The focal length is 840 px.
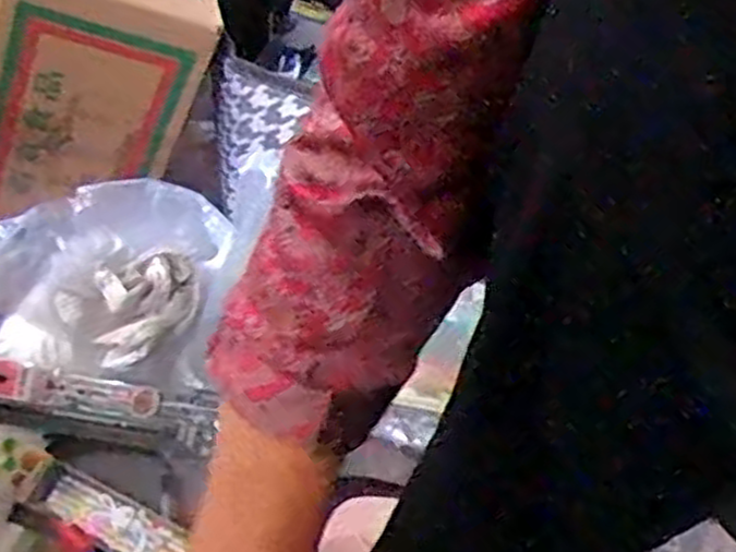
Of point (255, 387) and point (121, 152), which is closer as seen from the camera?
point (255, 387)

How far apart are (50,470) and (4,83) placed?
0.234 meters

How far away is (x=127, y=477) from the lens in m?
0.519

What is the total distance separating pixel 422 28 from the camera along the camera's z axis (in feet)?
0.697

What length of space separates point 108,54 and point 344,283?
277mm

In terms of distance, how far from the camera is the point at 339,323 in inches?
11.77

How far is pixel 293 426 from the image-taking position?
1.019ft

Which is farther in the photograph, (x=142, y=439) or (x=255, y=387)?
(x=142, y=439)

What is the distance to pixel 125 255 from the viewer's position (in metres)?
0.575

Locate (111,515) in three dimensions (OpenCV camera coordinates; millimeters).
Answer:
(-149, 139, 481)

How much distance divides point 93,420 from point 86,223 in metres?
0.133

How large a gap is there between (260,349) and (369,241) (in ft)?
0.201

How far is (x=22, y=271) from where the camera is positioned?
52.8 centimetres

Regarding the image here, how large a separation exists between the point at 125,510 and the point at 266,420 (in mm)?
213

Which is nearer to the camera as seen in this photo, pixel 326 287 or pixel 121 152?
pixel 326 287

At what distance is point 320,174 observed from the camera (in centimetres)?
28.8

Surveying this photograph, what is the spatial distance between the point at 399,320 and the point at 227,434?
0.268ft

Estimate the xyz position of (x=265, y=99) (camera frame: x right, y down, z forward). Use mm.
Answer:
(-64, -109, 517)

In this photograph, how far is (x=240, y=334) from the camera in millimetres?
319

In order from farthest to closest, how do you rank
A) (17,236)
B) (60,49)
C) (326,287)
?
(17,236) > (60,49) > (326,287)

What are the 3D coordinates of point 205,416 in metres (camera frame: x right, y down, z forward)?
(-0.106, 0.091, 0.541)

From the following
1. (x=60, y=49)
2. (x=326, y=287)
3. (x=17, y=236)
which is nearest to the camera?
(x=326, y=287)

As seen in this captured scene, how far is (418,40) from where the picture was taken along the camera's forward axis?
215mm
